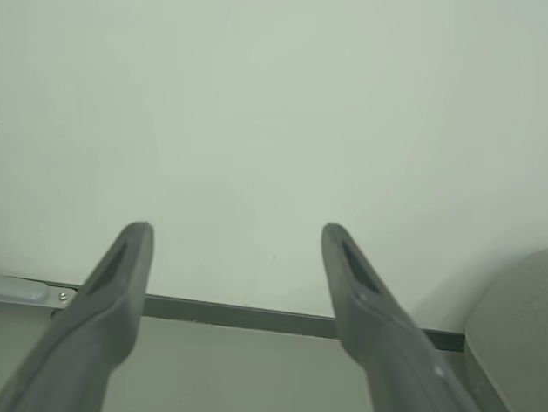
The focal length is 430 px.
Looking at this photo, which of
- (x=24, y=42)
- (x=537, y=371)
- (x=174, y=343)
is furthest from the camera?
(x=174, y=343)

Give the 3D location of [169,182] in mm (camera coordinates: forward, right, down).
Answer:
(659, -164, -36)

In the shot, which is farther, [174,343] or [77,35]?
[174,343]

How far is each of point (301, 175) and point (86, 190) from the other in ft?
1.121

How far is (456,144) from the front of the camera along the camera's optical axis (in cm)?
67.1

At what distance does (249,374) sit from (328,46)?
54.1 centimetres

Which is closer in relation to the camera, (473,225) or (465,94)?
(465,94)

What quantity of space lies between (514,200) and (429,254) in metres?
0.161

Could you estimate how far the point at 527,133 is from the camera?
0.670 meters

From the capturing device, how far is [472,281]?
82.5 centimetres

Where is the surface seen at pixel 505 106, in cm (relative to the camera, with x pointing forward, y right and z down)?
(64.5, 33.7, -14.5)

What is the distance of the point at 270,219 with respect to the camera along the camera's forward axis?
2.338 ft

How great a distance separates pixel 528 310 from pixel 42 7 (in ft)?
2.666

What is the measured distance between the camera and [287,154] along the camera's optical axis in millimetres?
654

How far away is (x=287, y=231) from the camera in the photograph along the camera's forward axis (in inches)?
28.71

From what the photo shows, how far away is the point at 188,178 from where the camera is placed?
657 millimetres

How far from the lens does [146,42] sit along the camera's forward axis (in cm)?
55.0

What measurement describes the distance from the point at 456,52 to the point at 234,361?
597mm

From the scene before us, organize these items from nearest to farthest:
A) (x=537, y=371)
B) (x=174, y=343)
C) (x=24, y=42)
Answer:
1. (x=24, y=42)
2. (x=537, y=371)
3. (x=174, y=343)

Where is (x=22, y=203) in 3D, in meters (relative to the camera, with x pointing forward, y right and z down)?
(0.649, -0.408, -0.004)

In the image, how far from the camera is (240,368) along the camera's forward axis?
73.2cm

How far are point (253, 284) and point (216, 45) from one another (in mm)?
426

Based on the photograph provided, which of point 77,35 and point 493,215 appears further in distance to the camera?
point 493,215
